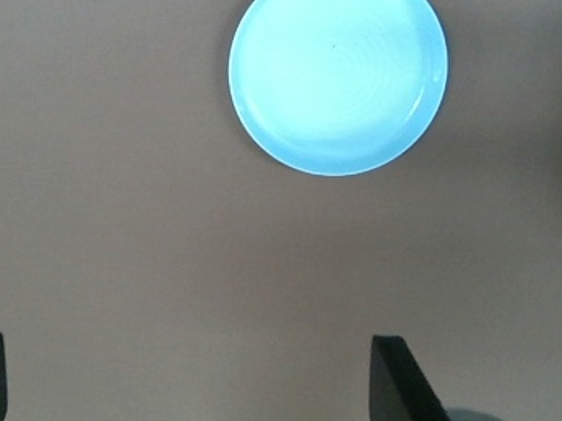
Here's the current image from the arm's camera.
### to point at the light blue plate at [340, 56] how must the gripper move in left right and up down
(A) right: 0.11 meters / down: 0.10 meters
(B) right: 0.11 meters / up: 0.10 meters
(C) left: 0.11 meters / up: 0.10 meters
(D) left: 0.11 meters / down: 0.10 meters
(B)

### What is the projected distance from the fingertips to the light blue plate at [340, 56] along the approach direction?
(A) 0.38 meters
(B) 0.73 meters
(A)

